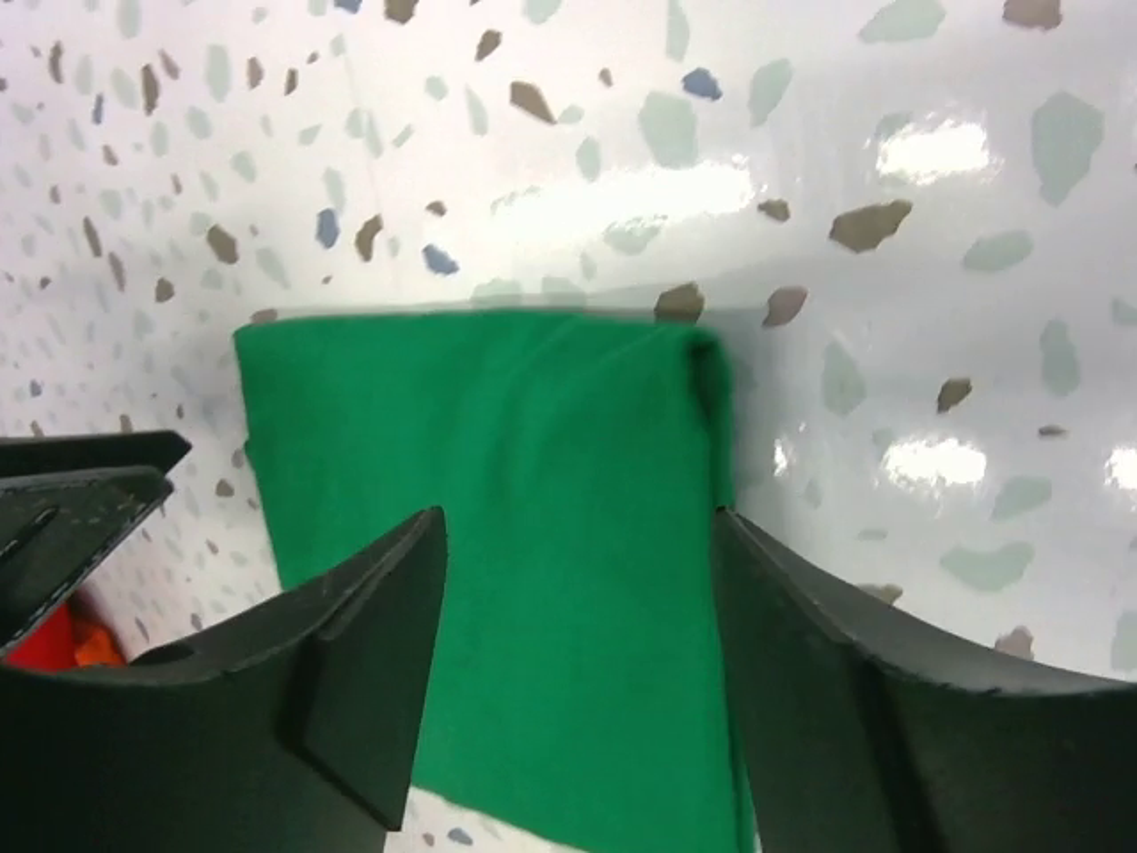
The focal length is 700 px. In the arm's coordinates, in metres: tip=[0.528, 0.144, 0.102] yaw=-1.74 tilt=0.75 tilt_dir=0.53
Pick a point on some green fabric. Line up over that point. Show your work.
Green fabric: pixel (565, 436)
Going straight down, the gripper lands at: (675, 451)
Gap right in the image ≈ -0.039 m
Gap up in the image ≈ -0.004 m
Image right, in the arm's axes = (cos(yaw), sin(yaw)) = (cos(-1.74), sin(-1.74)) = (-0.168, -0.986)
Image up, in the arm's axes = (-sin(yaw), cos(yaw)) = (0.986, -0.168)
Move = gap right · image right + gap up · image up = -0.039 · (-0.168, -0.986) + (-0.004) · (0.986, -0.168) = (0.003, 0.039) m
Target = tip + move = (0.528, 0.144) + (0.003, 0.039) = (0.531, 0.183) m
Length of the move = √(0.003² + 0.039²) = 0.039 m
Lined up to begin with (within 0.02 m)? 0.039 ≥ 0.02, so no
